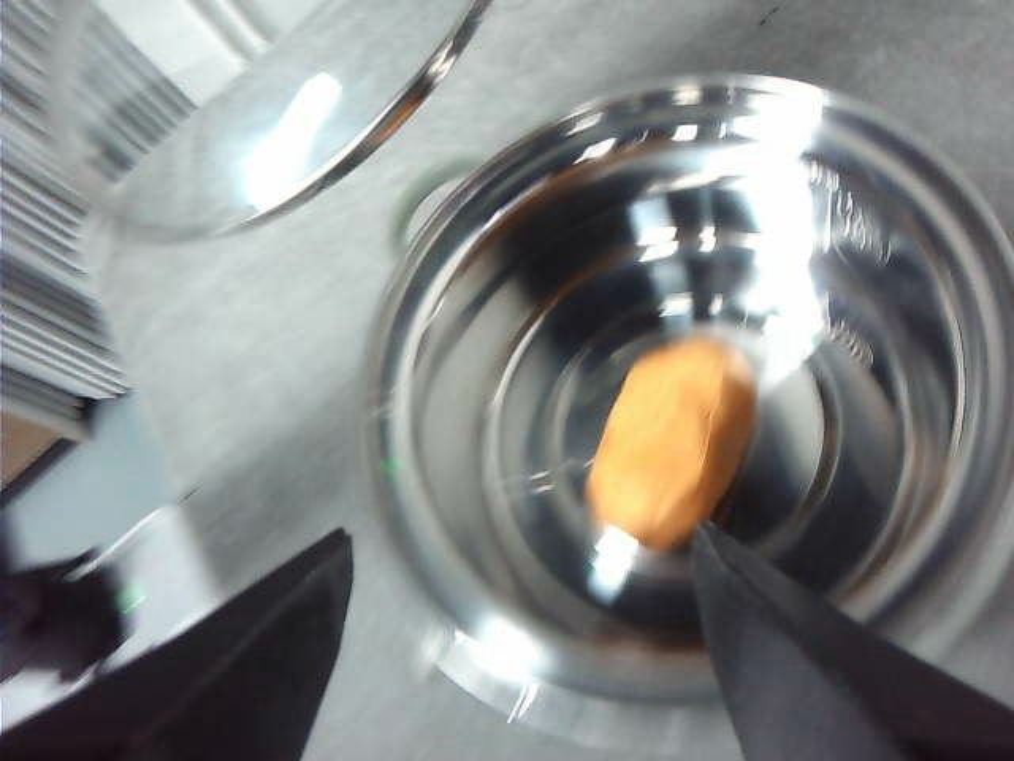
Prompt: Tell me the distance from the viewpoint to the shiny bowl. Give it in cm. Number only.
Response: 30.7

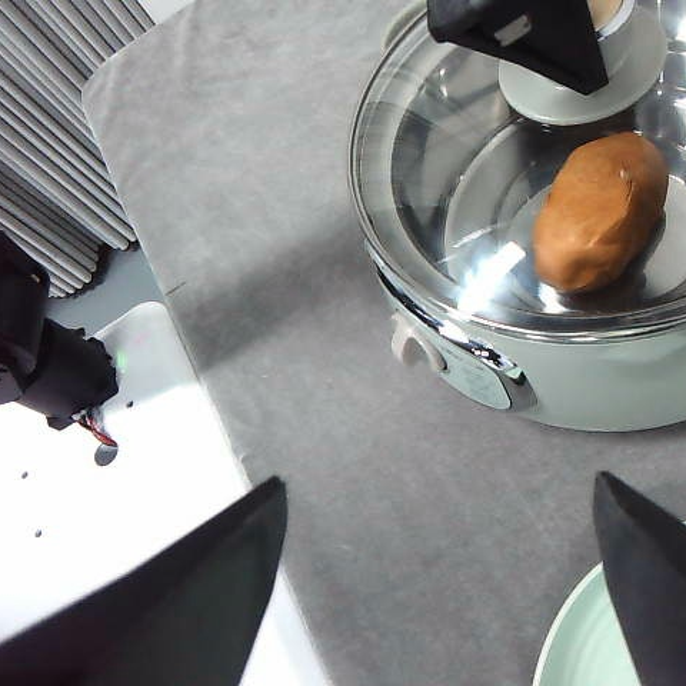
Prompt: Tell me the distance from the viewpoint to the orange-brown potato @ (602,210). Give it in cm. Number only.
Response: 31.8

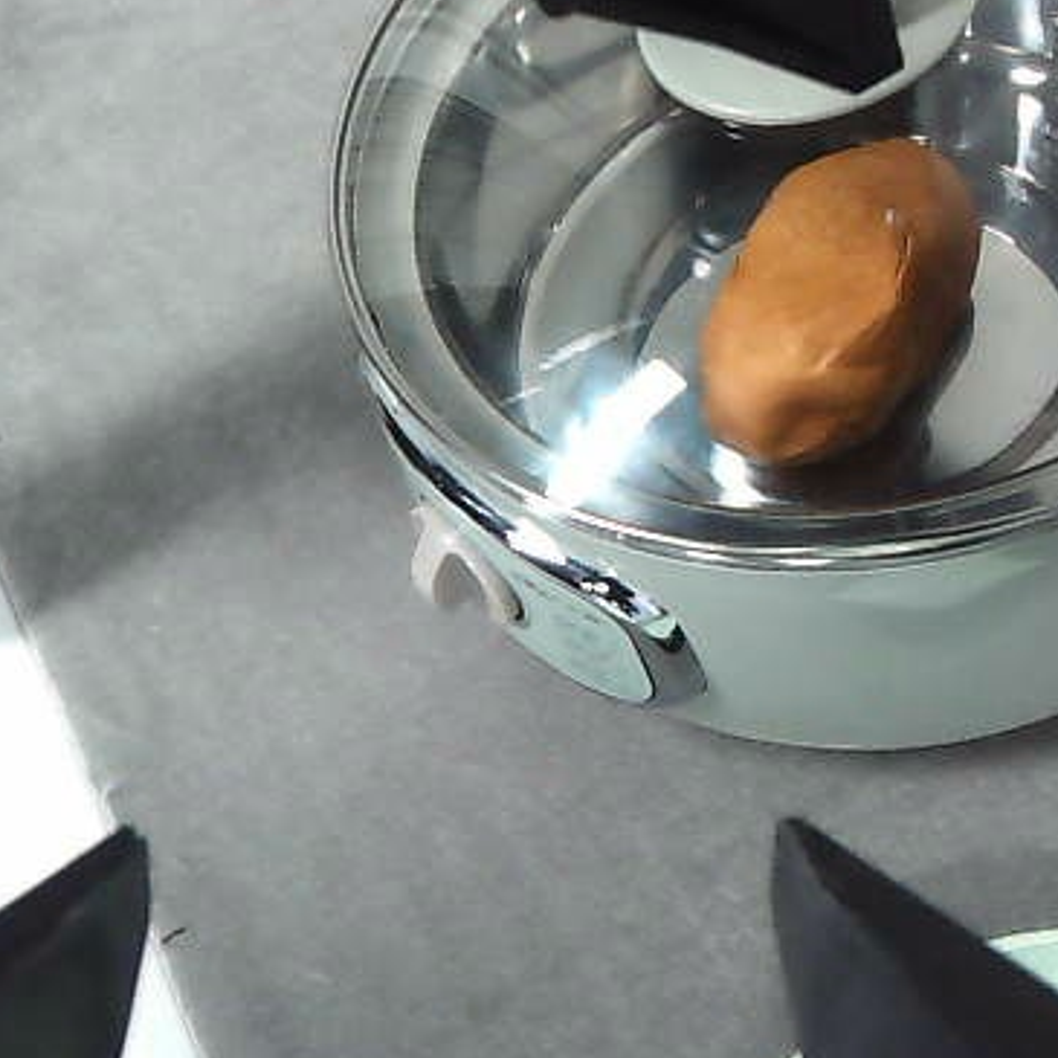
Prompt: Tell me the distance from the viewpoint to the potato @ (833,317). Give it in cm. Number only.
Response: 31.6

